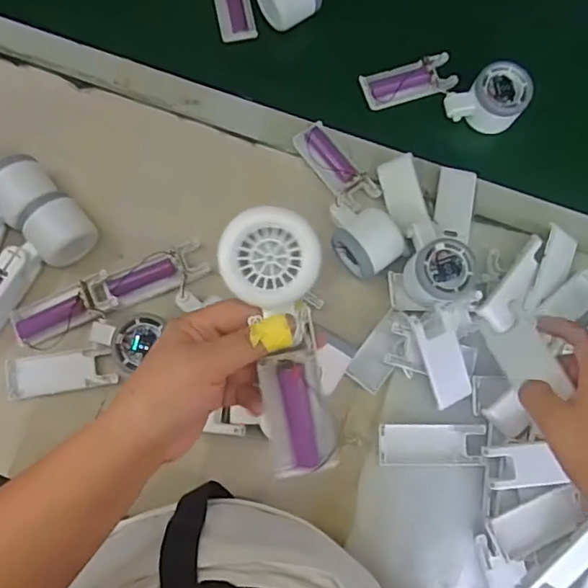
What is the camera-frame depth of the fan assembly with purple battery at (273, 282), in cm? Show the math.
Edge pixels: (255, 207), (326, 466)
True span across the line of sight: about 16.3 cm
Apparent span = sqrt((326 - 255)^2 + (466 - 207)^2) = 269 px
Focal length: about 570 px
Depth = focal length * true span / apparent span = 570 * 16.3 / 269 = 34.5 cm
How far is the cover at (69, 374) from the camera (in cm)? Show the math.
Edge pixels: (7, 393), (118, 375)
True span across the line of sight: about 11.0 cm
Apparent span = sqrt((118 - 7)^2 + (393 - 375)^2) = 112 px
Depth = focal length * true span / apparent span = 570 * 11.0 / 112 = 56.0 cm
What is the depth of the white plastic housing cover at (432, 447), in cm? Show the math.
Edge pixels: (378, 444), (483, 444)
True span across the line of sight: about 10.1 cm
Apparent span = 483 - 378 = 105 px
Depth = focal length * true span / apparent span = 570 * 10.1 / 105 = 54.8 cm
